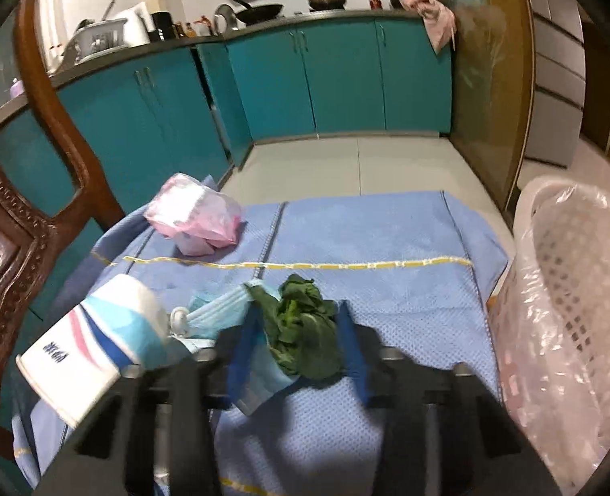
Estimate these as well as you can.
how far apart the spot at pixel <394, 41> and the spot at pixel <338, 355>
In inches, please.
57.6 in
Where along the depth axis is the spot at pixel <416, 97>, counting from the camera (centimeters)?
112.4 cm
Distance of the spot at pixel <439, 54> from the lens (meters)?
0.886 m
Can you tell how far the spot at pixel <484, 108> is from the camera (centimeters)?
76.1 cm
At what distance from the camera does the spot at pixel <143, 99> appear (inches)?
23.9 in
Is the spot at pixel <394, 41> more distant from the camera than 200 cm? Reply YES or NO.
NO
